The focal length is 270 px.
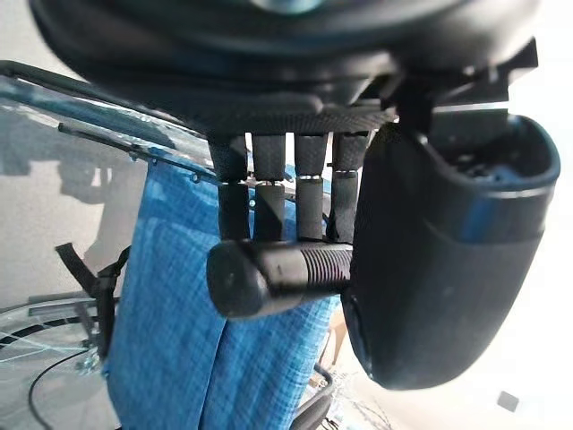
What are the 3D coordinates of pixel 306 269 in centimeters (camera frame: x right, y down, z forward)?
(0.3, 1.7, 10.6)

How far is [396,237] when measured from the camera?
0.062 metres

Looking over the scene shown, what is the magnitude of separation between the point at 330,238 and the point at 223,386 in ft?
0.785

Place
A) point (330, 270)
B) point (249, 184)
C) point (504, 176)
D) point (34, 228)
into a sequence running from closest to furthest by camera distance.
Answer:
point (504, 176)
point (330, 270)
point (249, 184)
point (34, 228)

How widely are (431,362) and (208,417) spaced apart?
13.25 inches

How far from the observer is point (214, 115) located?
0.066 meters

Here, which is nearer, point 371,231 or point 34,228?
point 371,231

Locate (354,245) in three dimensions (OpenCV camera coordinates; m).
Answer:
(0.018, 0.006, 0.089)

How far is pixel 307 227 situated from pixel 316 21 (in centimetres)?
11.0

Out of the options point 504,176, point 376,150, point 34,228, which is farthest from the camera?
point 34,228

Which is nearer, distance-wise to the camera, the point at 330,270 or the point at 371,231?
the point at 371,231

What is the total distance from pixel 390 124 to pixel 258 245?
0.064 m

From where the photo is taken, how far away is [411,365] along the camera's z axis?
0.076 m

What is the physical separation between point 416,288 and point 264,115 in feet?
0.175

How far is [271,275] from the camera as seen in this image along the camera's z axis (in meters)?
0.097

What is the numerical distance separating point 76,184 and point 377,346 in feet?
2.629

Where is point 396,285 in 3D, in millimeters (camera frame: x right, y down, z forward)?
(24, 15, 67)

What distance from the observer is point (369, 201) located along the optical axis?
74mm

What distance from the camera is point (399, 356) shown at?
0.075 m

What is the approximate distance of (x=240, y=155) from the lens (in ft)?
0.450

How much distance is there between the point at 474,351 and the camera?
0.071 metres

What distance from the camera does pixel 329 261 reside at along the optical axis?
11.4cm

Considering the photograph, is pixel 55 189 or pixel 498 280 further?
pixel 55 189
